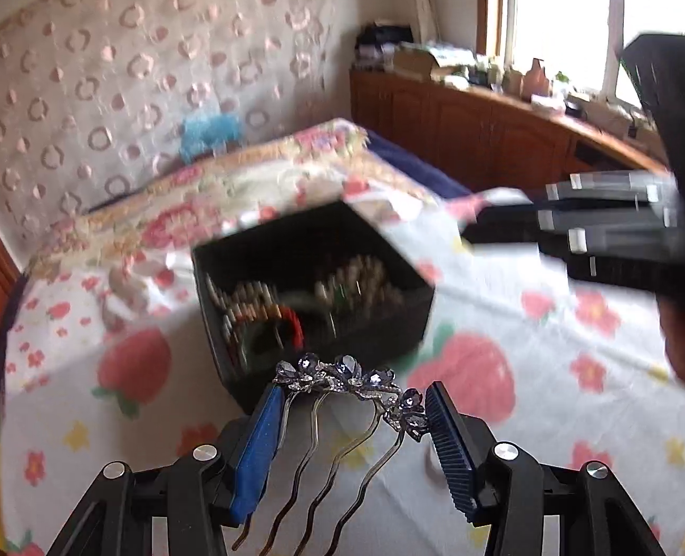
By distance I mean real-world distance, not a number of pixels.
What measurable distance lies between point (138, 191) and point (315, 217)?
1195mm

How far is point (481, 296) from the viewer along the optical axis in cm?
24.9

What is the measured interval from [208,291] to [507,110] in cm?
139.1

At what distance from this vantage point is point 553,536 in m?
0.11

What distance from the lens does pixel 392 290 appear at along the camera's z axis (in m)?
0.21

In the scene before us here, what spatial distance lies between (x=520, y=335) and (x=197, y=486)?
23.3cm

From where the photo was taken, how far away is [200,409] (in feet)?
0.62

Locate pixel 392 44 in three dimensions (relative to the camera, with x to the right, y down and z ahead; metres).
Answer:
(0.286, -1.455, 1.609)

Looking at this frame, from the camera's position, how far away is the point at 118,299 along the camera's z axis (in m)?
0.65

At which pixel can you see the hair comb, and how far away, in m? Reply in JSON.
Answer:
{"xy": [346, 374], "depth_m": 0.128}

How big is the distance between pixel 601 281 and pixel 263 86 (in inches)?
80.97

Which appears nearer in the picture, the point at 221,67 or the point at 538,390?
the point at 538,390

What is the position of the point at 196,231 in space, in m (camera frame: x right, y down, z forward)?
(-0.417, -0.140, 0.859)

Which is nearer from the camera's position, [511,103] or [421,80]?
[511,103]

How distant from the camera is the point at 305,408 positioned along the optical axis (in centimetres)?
18.8

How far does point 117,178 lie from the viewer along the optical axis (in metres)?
1.51

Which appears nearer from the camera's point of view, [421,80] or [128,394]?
[128,394]

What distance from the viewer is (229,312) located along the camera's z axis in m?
0.22
